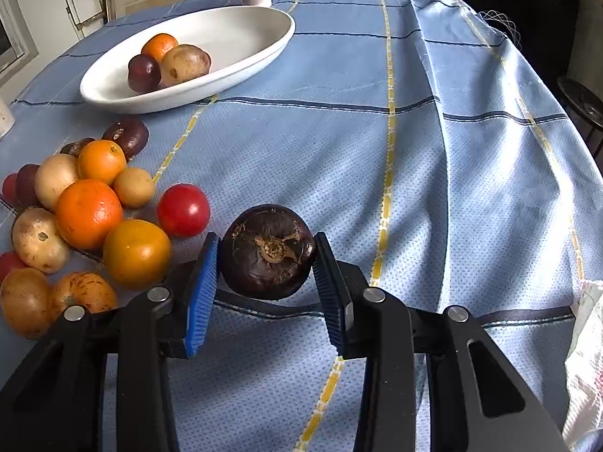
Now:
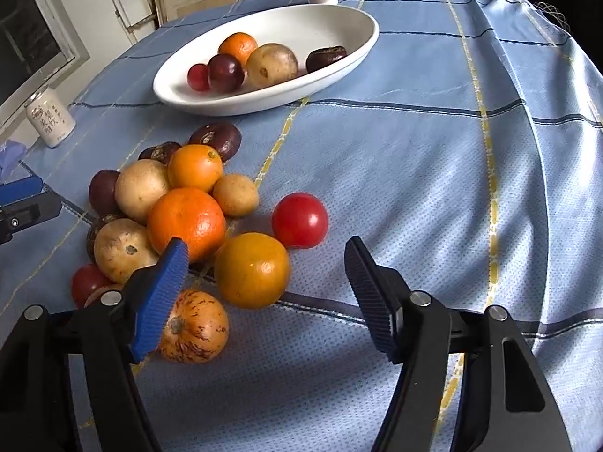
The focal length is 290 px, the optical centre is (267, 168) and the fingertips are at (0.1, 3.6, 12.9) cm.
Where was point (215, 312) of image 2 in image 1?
[102, 291]
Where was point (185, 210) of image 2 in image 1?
[84, 199]
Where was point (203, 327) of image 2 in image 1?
[90, 304]
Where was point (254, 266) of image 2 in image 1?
[130, 248]
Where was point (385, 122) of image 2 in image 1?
[287, 118]
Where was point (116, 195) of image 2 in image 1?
[35, 186]
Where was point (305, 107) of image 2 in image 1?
[212, 104]
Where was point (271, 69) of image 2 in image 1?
[180, 69]
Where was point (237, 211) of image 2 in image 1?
[134, 202]
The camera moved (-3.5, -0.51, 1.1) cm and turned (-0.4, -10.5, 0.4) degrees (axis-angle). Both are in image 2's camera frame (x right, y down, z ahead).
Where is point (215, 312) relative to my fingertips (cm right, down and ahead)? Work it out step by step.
Match in image 1: (102, 291)
Lens distortion: too large to triangulate
Depth ≈ 11.9 cm
Right of the camera ≈ -2.4 cm
Down from the camera ≈ 6.6 cm
From the fingertips = (right, down, depth) − fingertips = (-2.4, 6.6, 11.9) − (0.1, 3.6, 12.9) = (-2.5, 3.0, -1.0) cm
Would the fingertips close on that exact spot? no
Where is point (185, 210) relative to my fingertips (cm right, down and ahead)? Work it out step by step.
Match in image 1: (84, 199)
Lens distortion: too large to triangulate
Depth ≈ 15.2 cm
Right of the camera ≈ -4.5 cm
Down from the camera ≈ 2.3 cm
From the fingertips = (right, down, depth) − fingertips = (-4.5, 2.3, 15.2) − (0.1, 3.6, 12.9) = (-4.6, -1.3, 2.3) cm
Would the fingertips close on that exact spot? no
